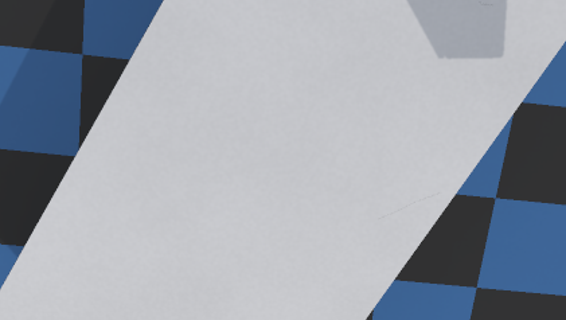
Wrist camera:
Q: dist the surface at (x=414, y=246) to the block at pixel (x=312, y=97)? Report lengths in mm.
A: That's roughly 31 millimeters.
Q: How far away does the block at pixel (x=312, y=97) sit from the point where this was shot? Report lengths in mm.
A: I'd say 137 millimeters.
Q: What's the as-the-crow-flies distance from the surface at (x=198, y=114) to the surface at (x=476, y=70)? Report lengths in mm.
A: roughly 43 millimeters
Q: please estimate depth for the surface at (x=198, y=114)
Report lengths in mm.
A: Its depth is about 138 millimeters.
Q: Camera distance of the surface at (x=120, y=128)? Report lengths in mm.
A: Estimated at 139 millimeters.
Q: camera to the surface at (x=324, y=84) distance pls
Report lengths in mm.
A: Maybe 136 millimeters.
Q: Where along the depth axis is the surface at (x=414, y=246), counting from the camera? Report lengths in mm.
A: About 147 millimeters.
